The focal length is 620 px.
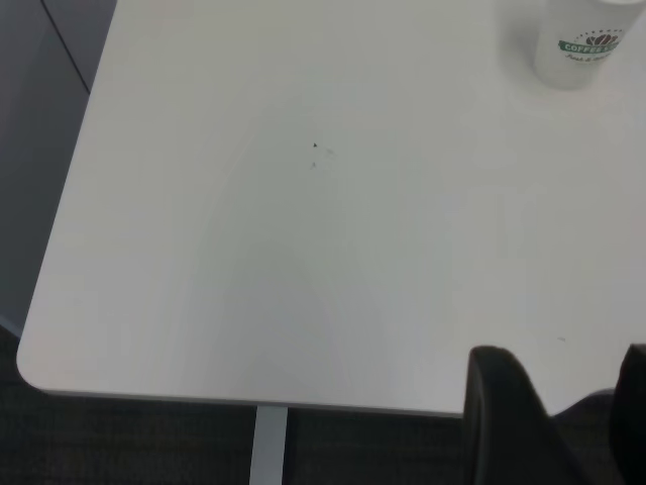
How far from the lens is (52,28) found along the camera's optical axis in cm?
94.1

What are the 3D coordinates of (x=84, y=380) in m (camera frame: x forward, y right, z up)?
(0.475, -0.187, -0.100)

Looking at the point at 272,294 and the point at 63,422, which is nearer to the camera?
the point at 272,294

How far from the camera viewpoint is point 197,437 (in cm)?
121.1

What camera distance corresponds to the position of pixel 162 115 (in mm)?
583

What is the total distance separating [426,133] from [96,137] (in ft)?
0.996

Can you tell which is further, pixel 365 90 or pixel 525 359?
pixel 365 90

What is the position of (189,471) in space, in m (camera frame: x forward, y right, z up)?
(1.184, -0.267, -0.421)

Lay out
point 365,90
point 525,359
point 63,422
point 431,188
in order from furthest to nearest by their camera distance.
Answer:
point 63,422, point 365,90, point 431,188, point 525,359

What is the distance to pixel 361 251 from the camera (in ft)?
1.701

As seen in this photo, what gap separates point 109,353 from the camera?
0.484 meters

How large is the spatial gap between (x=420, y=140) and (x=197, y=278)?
23.5 cm

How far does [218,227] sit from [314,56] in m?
0.207

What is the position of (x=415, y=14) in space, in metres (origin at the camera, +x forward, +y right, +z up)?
(0.631, 0.087, 0.239)

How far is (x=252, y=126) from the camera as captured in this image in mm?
576

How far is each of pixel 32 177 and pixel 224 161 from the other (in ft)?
1.750

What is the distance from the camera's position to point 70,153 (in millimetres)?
1034

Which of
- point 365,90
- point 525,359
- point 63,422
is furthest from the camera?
point 63,422

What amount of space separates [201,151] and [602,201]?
0.355m

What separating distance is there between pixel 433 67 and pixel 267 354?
12.67 inches

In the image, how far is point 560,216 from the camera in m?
0.530

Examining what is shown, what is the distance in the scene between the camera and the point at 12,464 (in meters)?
1.198

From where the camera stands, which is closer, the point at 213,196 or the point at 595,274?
the point at 595,274
